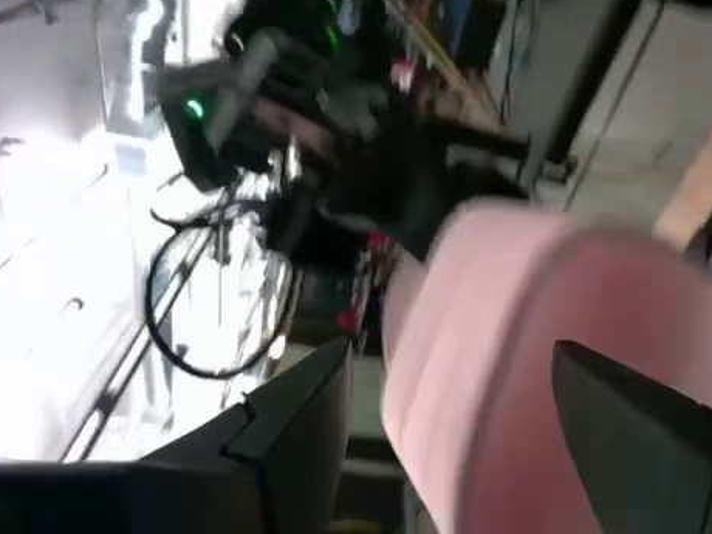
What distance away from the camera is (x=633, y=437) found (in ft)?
0.230

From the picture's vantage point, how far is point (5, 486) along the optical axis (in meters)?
0.037

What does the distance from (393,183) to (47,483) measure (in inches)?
9.03

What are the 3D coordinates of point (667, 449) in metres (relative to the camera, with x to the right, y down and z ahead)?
(0.042, 0.024, 0.062)

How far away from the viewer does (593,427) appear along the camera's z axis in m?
0.083

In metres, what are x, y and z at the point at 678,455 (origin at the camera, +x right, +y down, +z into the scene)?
(0.042, 0.024, 0.060)

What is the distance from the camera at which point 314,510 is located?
79mm

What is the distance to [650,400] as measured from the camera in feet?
0.231

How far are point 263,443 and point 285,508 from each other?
1.1cm

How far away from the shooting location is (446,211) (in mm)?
250

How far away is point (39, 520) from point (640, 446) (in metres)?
0.072

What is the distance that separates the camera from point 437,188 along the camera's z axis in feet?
0.827

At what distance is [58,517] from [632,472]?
0.238 feet

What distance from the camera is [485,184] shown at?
0.258 m

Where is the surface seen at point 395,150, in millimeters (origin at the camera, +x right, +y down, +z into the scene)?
(21, -59, 255)

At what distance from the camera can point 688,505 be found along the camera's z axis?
0.192ft

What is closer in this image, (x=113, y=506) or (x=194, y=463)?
(x=113, y=506)

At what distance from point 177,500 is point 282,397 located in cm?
3.5

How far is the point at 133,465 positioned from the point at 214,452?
0.026 metres
